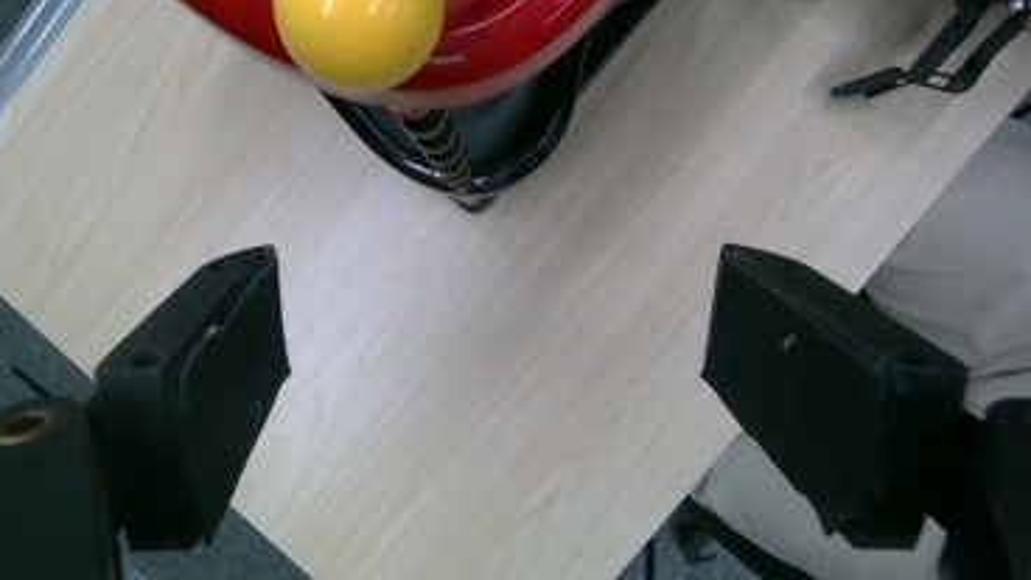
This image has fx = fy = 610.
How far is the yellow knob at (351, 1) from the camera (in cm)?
10.7
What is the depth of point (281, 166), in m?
0.466
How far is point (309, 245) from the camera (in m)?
0.464
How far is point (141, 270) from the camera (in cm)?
47.8
